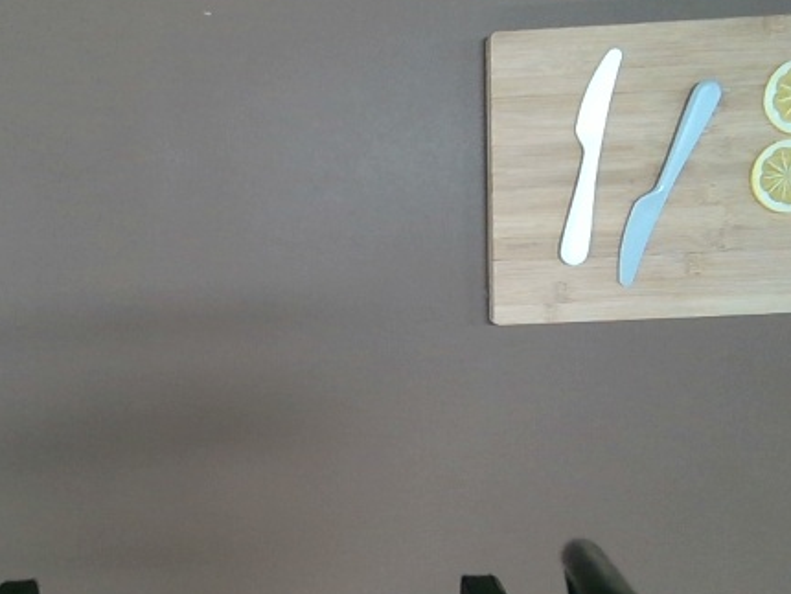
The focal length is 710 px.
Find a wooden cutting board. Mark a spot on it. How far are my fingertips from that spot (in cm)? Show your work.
Where the fingertips would meet: pixel (249, 587), depth ≈ 16.4 cm
Wooden cutting board: pixel (723, 256), depth ≈ 58.8 cm
Ahead = object depth - fingertip depth = 58.8 - 16.4 = 42.4 cm
Right of the fingertips ≈ 36.6 cm
Down from the fingertips ≈ -12.0 cm
Total distance = √(ahead² + right² + down²) = √(42.4² + 36.6² + (-12.0)²) = 57.3 cm
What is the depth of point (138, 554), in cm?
66.0
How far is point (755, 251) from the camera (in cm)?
58.6
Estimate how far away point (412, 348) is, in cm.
62.2
